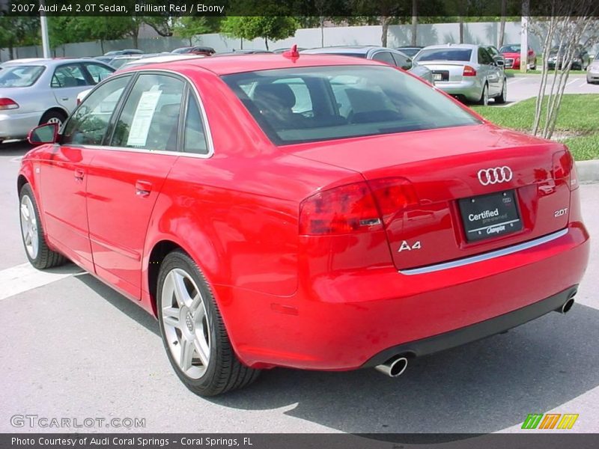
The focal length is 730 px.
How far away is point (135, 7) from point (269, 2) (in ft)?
47.1

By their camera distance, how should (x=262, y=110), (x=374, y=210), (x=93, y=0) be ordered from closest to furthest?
(x=374, y=210) < (x=262, y=110) < (x=93, y=0)

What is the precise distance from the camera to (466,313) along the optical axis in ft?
10.5

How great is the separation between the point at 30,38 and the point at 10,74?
44.4 metres

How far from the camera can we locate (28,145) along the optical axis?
50.2ft

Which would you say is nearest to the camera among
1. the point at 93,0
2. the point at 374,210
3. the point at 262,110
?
the point at 374,210

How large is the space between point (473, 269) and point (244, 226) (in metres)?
1.03

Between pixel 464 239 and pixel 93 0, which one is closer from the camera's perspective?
pixel 464 239

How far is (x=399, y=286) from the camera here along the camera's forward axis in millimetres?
3021

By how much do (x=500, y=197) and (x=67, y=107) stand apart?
1206cm

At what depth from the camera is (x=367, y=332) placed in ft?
9.86

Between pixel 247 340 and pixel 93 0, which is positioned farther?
pixel 93 0

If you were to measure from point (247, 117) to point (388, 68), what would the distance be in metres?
1.38

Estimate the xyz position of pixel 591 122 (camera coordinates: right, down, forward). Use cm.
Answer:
(531, -186, 1323)

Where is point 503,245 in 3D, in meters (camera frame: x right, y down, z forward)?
(0.94, 0.10, 3.36)

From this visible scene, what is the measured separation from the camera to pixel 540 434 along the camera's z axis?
330cm

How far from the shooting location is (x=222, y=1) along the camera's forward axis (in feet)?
227

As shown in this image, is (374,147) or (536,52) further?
(536,52)

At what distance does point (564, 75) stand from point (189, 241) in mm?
9432

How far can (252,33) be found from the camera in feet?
162

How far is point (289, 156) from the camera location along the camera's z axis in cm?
335

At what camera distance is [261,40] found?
5856 centimetres

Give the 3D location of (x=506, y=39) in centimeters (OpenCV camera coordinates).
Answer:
(1677, -1501, 5884)
